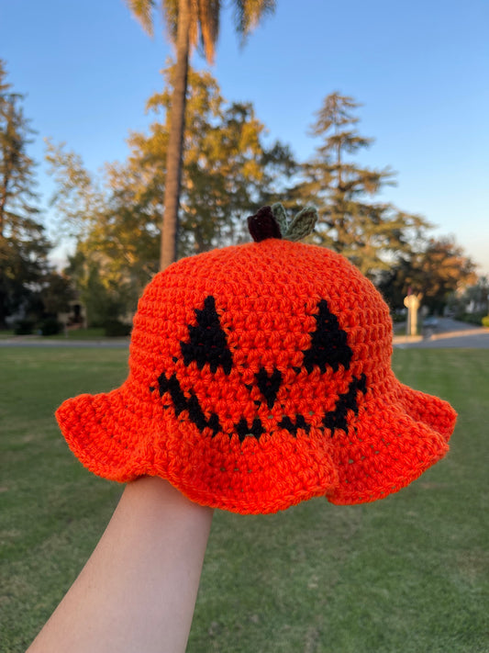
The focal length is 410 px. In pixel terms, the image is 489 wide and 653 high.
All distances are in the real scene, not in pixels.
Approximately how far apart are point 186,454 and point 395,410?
48 cm

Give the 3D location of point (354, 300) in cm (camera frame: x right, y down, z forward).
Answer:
(24, -6, 89)

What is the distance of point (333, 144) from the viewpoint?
2166 centimetres

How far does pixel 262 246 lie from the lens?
97cm

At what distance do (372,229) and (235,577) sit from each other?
19519 mm

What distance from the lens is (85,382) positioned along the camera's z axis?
7.33 meters

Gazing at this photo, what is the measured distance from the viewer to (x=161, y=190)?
1464cm

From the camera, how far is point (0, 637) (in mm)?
1758

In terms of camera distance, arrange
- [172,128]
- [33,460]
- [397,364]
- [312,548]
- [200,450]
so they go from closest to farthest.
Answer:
[200,450], [312,548], [33,460], [172,128], [397,364]

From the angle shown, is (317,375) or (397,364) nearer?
(317,375)

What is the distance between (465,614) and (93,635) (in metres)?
2.05

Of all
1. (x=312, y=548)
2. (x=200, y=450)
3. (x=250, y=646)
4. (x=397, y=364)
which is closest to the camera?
(x=200, y=450)

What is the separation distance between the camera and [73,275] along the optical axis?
28.8 metres

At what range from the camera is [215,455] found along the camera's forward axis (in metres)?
0.82

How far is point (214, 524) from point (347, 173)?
21331mm

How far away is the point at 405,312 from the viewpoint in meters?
29.0

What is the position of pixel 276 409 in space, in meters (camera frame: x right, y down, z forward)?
(0.07, 0.17, 0.84)

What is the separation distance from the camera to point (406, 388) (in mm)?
1081

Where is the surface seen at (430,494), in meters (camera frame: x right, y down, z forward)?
(1.44, 1.30, 3.18)

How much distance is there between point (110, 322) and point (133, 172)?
9431 mm

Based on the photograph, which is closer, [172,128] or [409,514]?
[409,514]

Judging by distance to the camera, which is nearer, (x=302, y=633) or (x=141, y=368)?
(x=141, y=368)

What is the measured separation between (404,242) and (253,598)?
23.1 m
